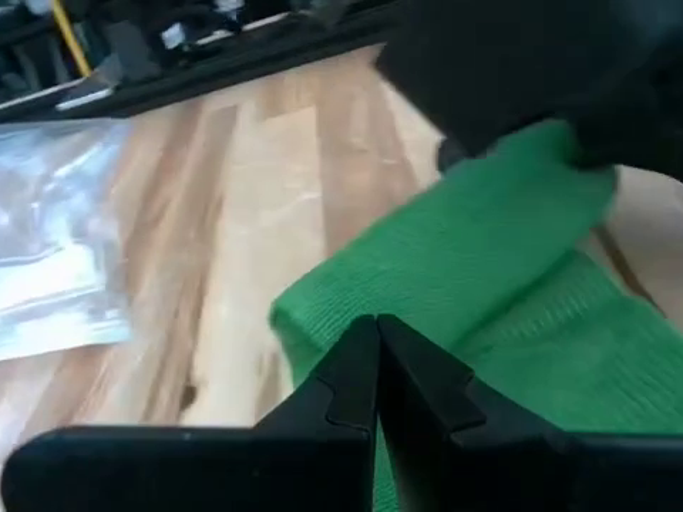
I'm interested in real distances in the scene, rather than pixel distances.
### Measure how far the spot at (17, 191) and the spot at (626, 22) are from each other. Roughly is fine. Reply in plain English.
My estimate is 241 millimeters.

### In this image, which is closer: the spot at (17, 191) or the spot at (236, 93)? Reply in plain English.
Closer: the spot at (17, 191)

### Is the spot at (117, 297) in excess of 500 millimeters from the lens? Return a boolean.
false

